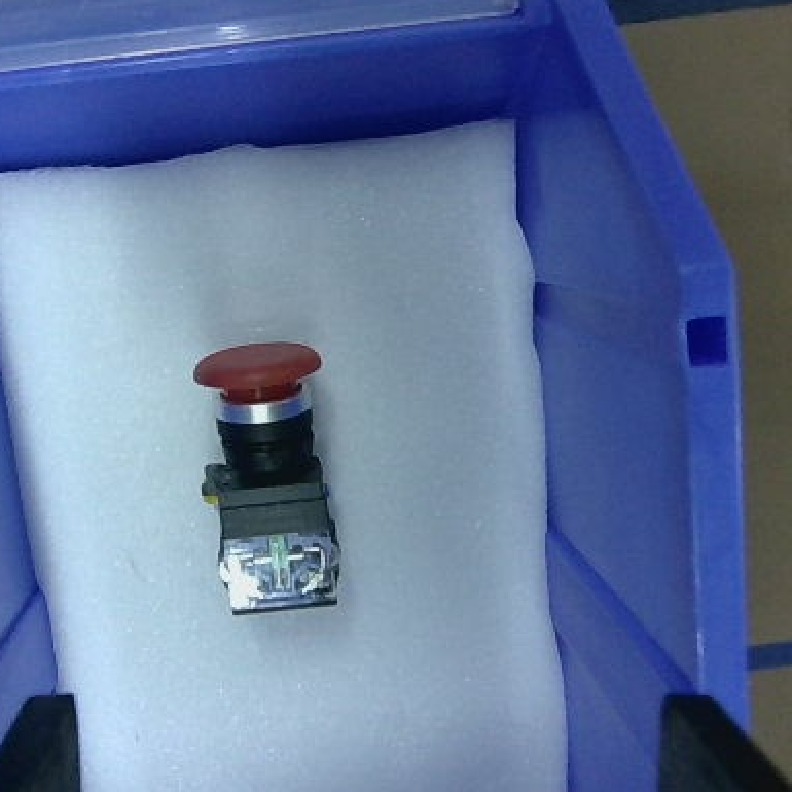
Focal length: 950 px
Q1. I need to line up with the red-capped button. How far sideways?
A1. 1.1 inches to the left.

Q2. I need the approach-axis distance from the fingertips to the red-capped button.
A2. 4.6 inches.

